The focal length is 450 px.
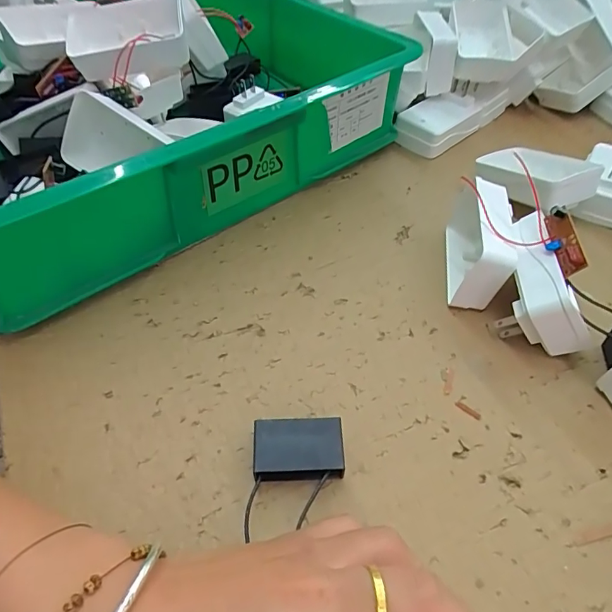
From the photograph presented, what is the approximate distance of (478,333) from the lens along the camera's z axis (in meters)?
0.308

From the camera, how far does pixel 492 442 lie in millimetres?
256

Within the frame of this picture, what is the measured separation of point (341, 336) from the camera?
30.3 cm

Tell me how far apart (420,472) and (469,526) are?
1.34 inches

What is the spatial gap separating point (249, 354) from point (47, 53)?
1.008 feet

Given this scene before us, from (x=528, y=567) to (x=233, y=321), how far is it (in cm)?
21.6

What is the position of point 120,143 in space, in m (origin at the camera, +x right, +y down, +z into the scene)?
(-0.145, -0.127, 0.348)

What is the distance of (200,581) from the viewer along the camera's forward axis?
0.162 m

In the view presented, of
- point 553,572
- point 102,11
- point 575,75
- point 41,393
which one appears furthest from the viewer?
point 575,75

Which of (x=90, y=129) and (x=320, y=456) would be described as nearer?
(x=320, y=456)

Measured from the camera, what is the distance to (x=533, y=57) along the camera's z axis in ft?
1.516

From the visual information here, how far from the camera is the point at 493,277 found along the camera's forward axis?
0.290m

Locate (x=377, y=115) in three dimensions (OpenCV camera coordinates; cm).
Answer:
(6.7, -17.7, 41.5)

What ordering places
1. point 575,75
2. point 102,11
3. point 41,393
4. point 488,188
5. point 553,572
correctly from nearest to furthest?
point 553,572 < point 41,393 < point 488,188 < point 102,11 < point 575,75

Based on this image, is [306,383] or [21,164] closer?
[306,383]

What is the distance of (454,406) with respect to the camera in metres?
0.271

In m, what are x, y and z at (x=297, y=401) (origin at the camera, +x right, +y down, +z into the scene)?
(-0.005, 0.058, 0.271)

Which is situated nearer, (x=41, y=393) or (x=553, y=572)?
(x=553, y=572)

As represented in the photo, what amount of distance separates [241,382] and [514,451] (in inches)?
6.46

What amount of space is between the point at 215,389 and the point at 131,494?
0.238 feet

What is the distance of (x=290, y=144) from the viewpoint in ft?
1.197

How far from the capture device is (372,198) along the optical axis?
39.7 centimetres

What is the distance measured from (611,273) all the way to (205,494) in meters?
0.325
